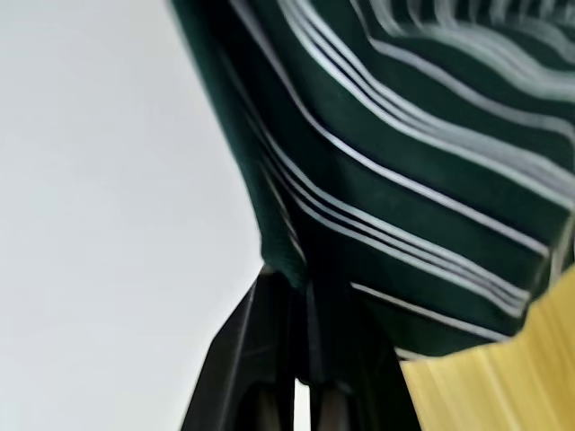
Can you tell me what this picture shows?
A close-up from a gripper's camera shows its black fingers pinching a dark green fabric with white stripes, with a pale surface on the left and a yellowish one at the lower right.
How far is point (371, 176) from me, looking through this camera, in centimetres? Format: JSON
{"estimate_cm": 10.2}
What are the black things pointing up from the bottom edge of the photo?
They are the fingers of the gripper.
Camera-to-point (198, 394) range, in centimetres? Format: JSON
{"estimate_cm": 5.5}
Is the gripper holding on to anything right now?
Yes, it seems to be pinching a piece of dark green fabric with white stripes.
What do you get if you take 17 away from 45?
28
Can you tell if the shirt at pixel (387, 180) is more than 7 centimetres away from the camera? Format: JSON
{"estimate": true}
